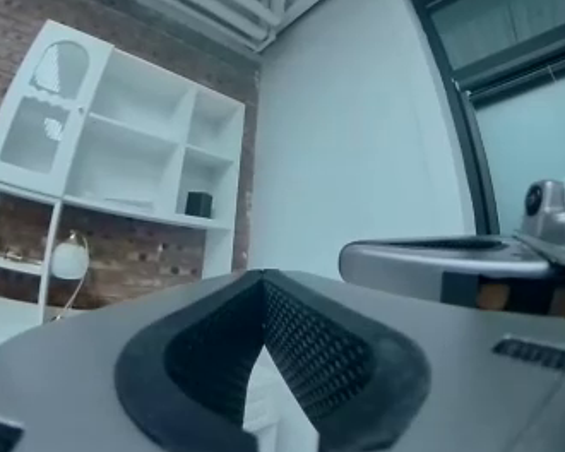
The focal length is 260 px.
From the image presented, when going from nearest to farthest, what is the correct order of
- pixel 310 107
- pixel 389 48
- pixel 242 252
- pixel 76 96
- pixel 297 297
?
pixel 297 297 < pixel 76 96 < pixel 389 48 < pixel 310 107 < pixel 242 252

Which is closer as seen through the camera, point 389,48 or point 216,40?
point 389,48

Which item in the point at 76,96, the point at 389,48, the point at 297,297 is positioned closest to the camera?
the point at 297,297

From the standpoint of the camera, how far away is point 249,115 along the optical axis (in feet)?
5.26

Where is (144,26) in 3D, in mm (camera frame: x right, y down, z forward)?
(-807, -1118, 1072)

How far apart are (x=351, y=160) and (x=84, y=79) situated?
1137 millimetres

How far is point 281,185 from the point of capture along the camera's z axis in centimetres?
141.4

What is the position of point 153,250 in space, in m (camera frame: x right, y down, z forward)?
(-0.607, 0.142, 1.184)

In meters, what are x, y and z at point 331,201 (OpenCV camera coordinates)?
(0.220, -0.106, 1.173)

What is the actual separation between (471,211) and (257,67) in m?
1.65

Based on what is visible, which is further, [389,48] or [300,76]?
[300,76]

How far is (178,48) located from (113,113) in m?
0.65

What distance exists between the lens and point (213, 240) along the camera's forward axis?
126.0 cm

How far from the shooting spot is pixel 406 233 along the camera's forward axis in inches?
36.30

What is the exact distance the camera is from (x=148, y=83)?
3.167 ft

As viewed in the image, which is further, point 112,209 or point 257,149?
point 257,149

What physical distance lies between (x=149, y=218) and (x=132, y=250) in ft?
0.95

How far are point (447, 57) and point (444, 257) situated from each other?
1.50 m

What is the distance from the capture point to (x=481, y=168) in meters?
0.91

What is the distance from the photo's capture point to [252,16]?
125.6cm

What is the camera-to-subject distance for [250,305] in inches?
4.31

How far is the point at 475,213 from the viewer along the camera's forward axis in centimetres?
92.2

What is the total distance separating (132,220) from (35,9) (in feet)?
4.02
